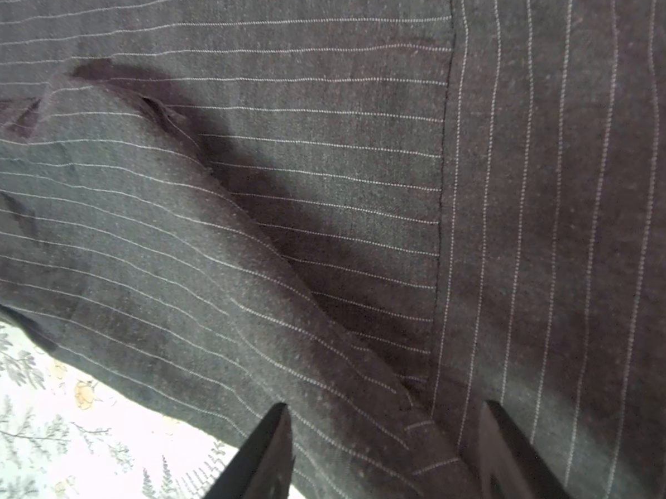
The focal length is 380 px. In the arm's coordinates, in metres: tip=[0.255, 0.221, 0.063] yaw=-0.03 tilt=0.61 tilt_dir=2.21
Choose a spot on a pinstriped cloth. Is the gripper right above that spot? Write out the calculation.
Pinstriped cloth: at (378, 156)
Spot straight below the gripper: (434, 355)
Offset right in the picture ≈ -0.021 m
Offset up in the picture ≈ 0.069 m
Picture right, in the arm's axes = (cos(yaw), sin(yaw)) = (cos(-0.03), sin(-0.03)) = (1.000, -0.030)
Picture up, in the arm's axes = (-sin(yaw), cos(yaw)) = (0.030, 1.000)
Move = offset right * picture right + offset up * picture up = -0.021 * (1.000, -0.030) + 0.069 * (0.030, 1.000) = (-0.019, 0.070) m
New position = tip + move = (0.255, 0.221) + (-0.019, 0.070) = (0.236, 0.291) m
Length of the move = sqrt((-0.019)^2 + 0.070^2) = 0.073 m
Lined up (within 0.02 m)? 0.073 >= 0.02, so no
